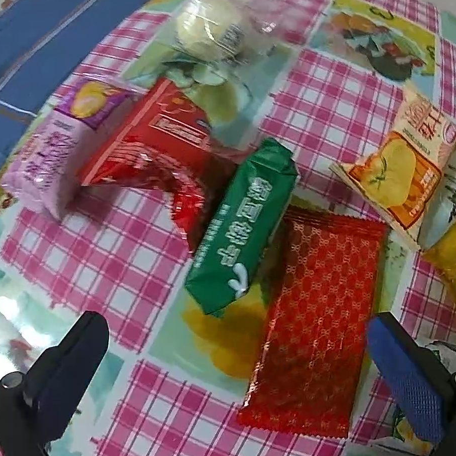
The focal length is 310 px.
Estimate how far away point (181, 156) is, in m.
0.130
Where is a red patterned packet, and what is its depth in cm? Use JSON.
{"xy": [318, 318], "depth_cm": 14.5}
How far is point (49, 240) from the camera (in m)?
0.167
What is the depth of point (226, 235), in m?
0.125
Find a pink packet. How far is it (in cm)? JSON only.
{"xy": [57, 153], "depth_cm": 14.9}
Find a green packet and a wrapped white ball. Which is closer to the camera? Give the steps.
Green packet: pixel (244, 231), depth ≈ 12.5 cm
Wrapped white ball: pixel (210, 27), depth ≈ 17.4 cm
Compare the depths: 12.5 < 17.4
Closer: green packet
